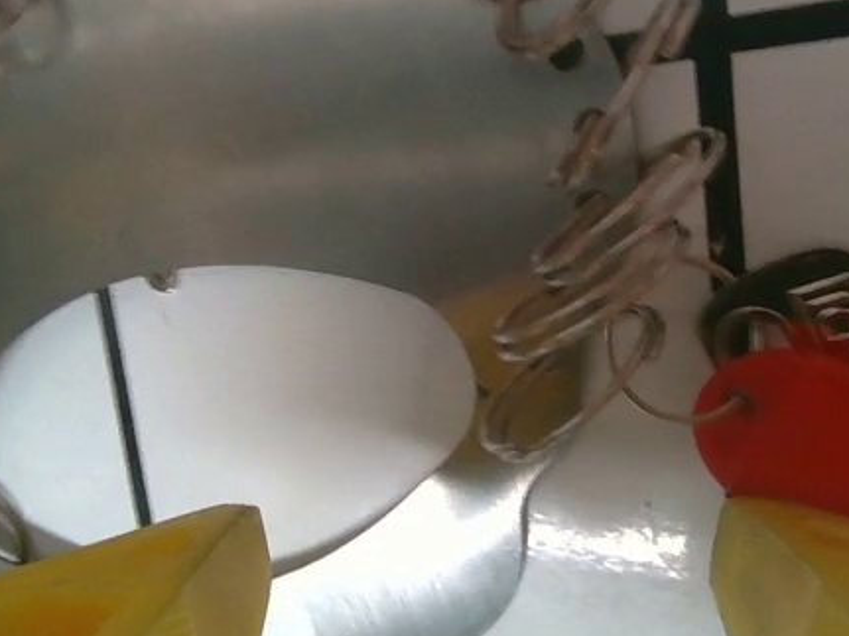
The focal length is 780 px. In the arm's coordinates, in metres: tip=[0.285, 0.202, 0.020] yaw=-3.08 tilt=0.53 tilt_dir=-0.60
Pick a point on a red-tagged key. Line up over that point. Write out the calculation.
Red-tagged key: pixel (820, 434)
Where the gripper would land: (526, 508)
Error right in the image ≈ 0.035 m
Error up in the image ≈ 0.017 m
Image right, in the arm's axes = (cos(yaw), sin(yaw)) = (cos(-3.08), sin(-3.08)) = (-0.998, -0.062)
Image up, in the arm's axes = (-sin(yaw), cos(yaw)) = (0.062, -0.998)
Move = error right * image right + error up * image up = 0.035 * (-0.998, -0.062) + 0.017 * (0.062, -0.998) = (-0.034, -0.019) m
New position = tip + move = (0.285, 0.202) + (-0.034, -0.019) = (0.251, 0.183) m
Length of the move = sqrt((-0.034)^2 + (-0.019)^2) = 0.039 m
Lined up before moving (within 0.02 m)? 0.039 >= 0.02, so no
